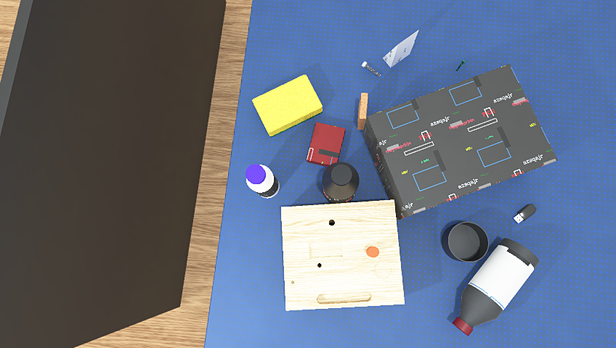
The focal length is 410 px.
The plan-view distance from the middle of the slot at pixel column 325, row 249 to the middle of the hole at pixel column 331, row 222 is 1.7 in.
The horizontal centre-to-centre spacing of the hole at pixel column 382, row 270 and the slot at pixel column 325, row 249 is 3.7 in.
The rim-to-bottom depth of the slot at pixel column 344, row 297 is 0.5 in.
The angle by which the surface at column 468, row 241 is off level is 0°.
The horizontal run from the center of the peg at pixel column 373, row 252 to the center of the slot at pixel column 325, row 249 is 2.9 in.
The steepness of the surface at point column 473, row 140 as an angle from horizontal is 0°.
